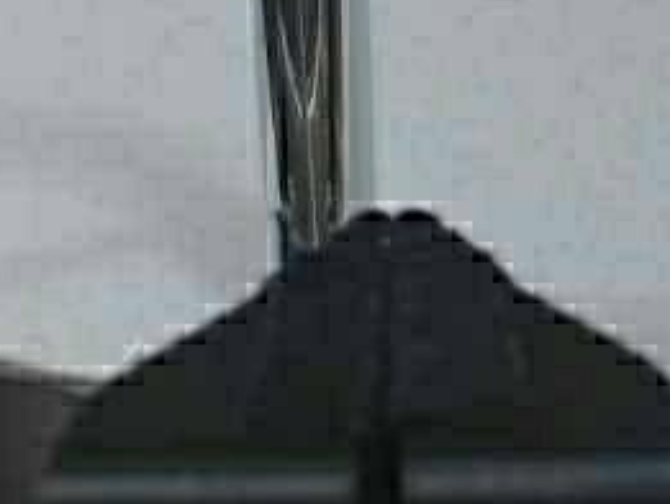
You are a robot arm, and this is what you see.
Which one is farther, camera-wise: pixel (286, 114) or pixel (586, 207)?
Pixel (586, 207).

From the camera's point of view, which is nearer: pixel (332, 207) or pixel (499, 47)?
Pixel (332, 207).

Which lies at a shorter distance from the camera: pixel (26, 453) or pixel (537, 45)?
Pixel (26, 453).

